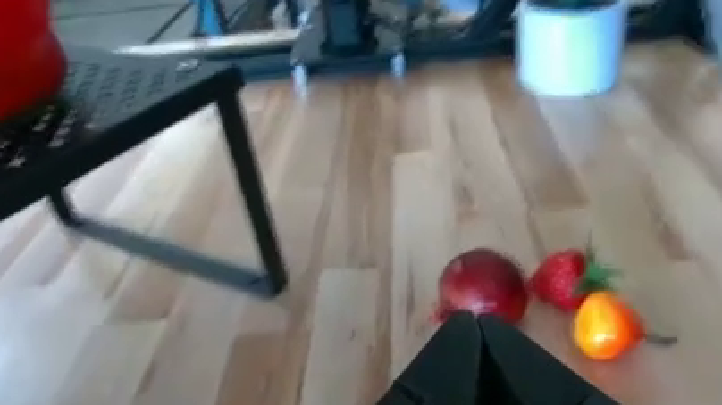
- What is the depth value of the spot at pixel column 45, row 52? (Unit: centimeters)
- 25.0 centimeters
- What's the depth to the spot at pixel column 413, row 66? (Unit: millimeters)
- 645 millimeters
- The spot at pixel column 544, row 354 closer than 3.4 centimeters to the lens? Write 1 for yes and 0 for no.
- 0
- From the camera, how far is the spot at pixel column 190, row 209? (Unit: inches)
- 17.8 inches
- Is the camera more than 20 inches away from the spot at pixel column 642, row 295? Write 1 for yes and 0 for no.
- 0
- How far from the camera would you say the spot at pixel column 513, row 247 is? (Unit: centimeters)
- 35.6 centimeters
